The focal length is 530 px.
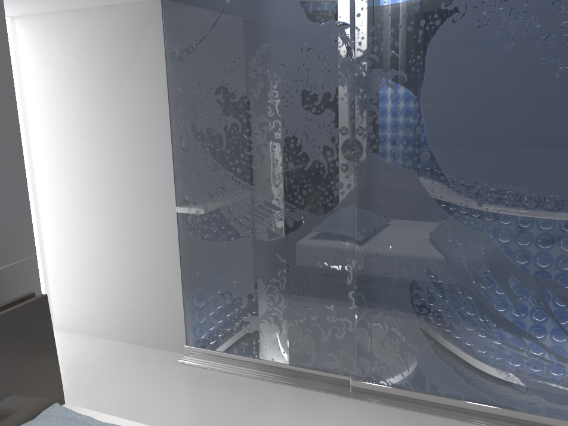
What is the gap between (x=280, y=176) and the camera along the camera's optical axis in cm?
264

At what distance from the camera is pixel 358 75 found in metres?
2.36

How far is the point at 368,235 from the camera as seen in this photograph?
2.50 m

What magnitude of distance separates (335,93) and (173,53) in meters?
0.90

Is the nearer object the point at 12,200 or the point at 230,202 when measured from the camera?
the point at 12,200

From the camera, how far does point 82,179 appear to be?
319 cm

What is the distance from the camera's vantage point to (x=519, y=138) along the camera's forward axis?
2.15m

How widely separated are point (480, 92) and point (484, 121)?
0.12 metres

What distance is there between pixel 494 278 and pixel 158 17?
2.09m

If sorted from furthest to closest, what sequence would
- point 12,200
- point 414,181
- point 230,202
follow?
point 230,202
point 414,181
point 12,200

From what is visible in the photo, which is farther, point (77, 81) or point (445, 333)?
point (77, 81)

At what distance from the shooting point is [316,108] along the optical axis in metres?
2.49

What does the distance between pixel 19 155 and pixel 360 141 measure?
142 centimetres

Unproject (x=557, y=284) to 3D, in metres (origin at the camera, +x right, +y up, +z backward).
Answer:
(1.14, -0.30, -2.21)

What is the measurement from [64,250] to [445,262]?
7.70 feet

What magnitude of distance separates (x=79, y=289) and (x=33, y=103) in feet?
3.92

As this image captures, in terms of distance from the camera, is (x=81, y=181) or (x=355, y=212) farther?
(x=81, y=181)

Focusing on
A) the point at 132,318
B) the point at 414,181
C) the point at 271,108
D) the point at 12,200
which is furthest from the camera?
the point at 132,318

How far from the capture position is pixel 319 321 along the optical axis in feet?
8.94

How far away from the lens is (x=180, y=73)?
2.74 meters

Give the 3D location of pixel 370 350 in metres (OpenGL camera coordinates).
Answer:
(0.43, -0.68, -2.62)

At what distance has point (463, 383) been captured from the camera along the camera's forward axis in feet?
8.09

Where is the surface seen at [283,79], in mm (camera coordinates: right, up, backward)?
(-4, 641, -2527)
